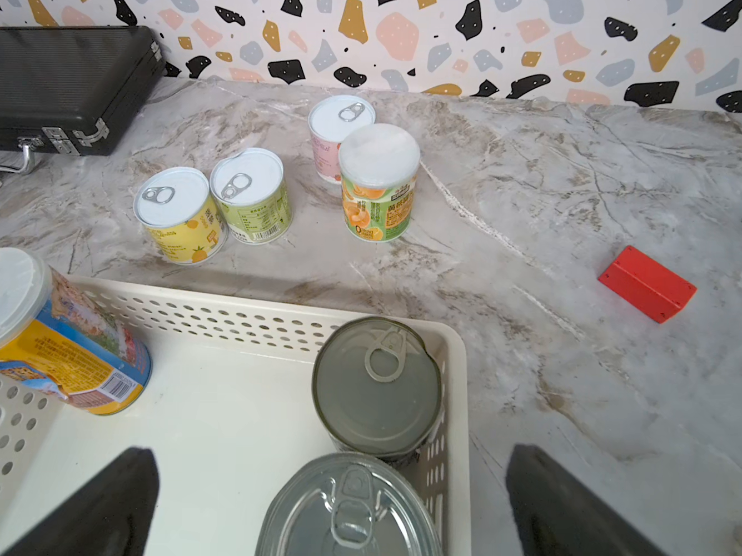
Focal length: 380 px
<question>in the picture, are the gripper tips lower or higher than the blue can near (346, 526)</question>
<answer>higher</answer>
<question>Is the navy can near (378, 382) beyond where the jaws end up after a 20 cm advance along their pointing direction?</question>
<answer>no</answer>
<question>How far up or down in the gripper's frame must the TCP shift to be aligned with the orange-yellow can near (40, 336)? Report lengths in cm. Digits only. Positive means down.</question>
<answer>+5.9</answer>
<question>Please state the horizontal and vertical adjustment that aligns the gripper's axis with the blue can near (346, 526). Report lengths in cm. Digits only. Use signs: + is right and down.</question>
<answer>(+0.5, +10.0)</answer>
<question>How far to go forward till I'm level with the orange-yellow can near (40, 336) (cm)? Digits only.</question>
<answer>12.1</answer>
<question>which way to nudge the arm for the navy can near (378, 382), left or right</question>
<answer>right</answer>
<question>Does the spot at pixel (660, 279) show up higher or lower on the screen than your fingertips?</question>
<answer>higher</answer>
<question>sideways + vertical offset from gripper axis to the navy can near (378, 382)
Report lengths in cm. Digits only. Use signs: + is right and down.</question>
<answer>(+2.4, +7.0)</answer>
